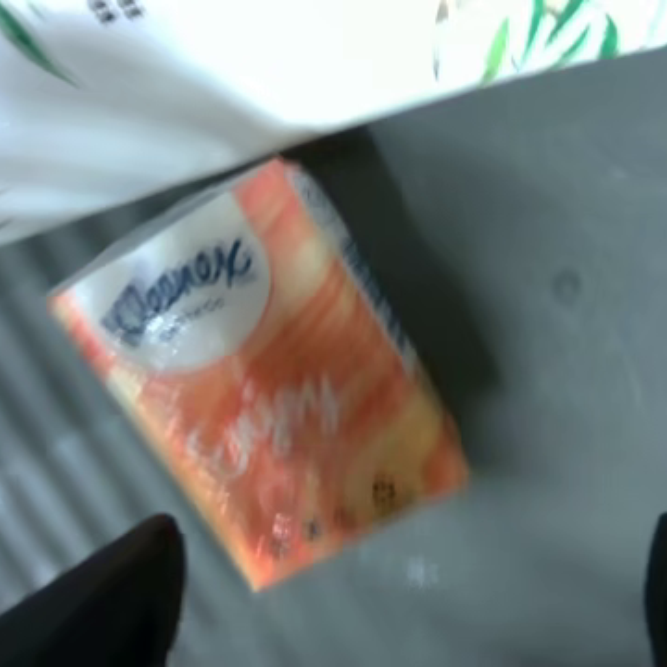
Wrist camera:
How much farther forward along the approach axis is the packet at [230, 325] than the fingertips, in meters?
~0.028 meters
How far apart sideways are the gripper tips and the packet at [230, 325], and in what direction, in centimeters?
Left 3.1 centimeters
